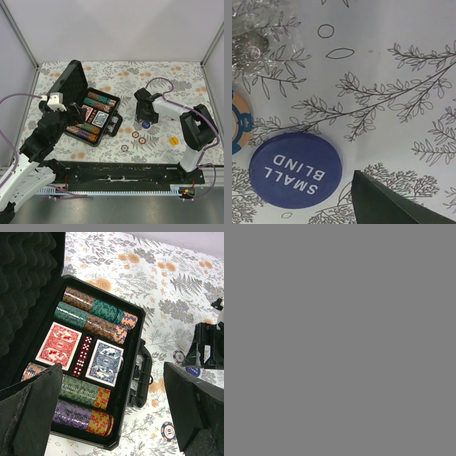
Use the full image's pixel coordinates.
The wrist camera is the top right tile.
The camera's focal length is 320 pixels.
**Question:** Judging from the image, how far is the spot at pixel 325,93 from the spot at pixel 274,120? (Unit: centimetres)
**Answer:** ~2.7cm

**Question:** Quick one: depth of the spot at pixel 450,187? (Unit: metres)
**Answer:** ~0.184m

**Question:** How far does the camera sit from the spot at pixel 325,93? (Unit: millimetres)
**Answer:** ~143mm

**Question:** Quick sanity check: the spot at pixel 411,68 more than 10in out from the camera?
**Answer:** No

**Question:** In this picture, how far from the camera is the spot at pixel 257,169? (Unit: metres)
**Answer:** ~0.152m

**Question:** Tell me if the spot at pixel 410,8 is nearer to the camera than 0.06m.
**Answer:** No

